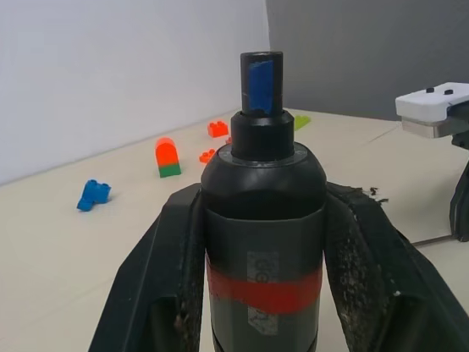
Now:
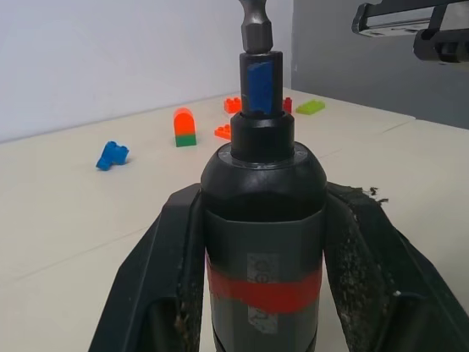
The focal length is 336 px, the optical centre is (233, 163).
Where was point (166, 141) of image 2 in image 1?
[149, 174]
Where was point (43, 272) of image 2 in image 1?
[16, 336]
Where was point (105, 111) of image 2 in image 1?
[85, 148]
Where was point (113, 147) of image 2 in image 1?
[93, 186]
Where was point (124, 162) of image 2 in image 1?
[107, 200]
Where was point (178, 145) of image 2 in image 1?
[161, 175]
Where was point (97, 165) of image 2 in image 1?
[78, 206]
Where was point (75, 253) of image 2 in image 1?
[53, 309]
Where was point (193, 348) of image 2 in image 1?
on the gripper
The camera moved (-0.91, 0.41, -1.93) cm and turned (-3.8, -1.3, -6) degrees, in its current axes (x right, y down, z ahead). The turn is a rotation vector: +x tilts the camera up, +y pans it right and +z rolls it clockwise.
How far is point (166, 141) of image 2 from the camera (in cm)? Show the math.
Same point in image 1: (149, 174)
Lens distortion: small
Corrected for the turn = (149, 174) rotated by (3.8, 1.3, 6) degrees = (157, 143)
Disparity in x = 157 - 166 = -9 px, too small to triangulate
Depth by eye ≈ 54.0 cm
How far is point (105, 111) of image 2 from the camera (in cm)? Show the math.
Same point in image 1: (85, 148)
Lens distortion: small
Corrected for the turn = (85, 148) rotated by (3.8, 1.3, 6) degrees = (97, 111)
Disparity in x = 97 - 105 = -8 px, too small to triangulate
Depth by eye ≈ 65.8 cm
